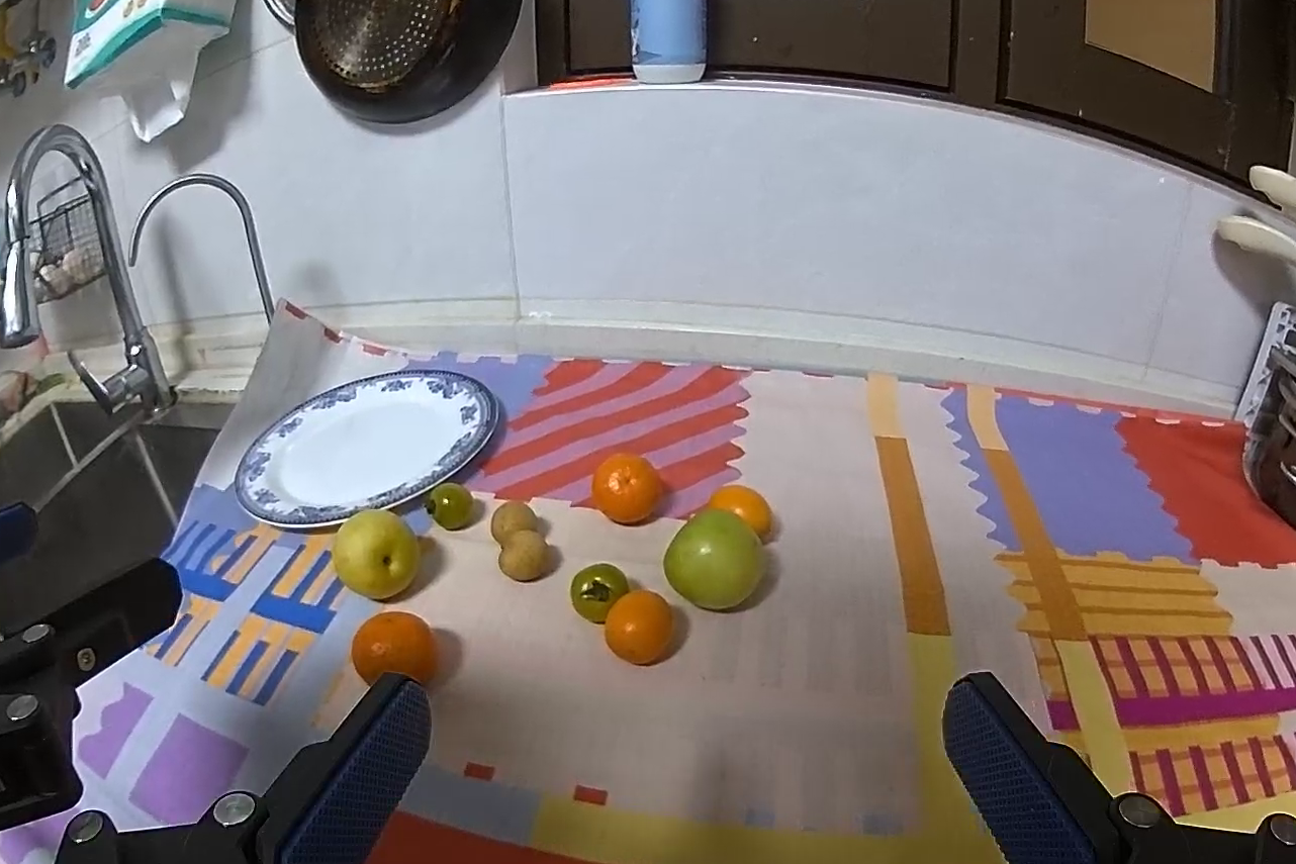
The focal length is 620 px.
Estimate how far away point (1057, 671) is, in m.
0.276
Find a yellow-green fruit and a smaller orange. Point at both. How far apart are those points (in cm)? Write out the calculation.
Yellow-green fruit: pixel (513, 517), depth ≈ 34.4 cm
Smaller orange: pixel (641, 617), depth ≈ 28.1 cm
Offset in the image plane ≈ 8.9 cm
Depth offset = 34.4 - 28.1 = 6.3 cm
Distance = √(offset in the image plane² + depth offset²) = √(8.9² + 6.3²) = 10.9 cm
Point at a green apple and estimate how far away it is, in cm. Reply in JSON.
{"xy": [377, 550], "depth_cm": 29.7}
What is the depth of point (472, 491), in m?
0.401
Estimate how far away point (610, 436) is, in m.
0.455
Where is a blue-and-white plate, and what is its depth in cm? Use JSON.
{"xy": [377, 440], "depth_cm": 45.1}
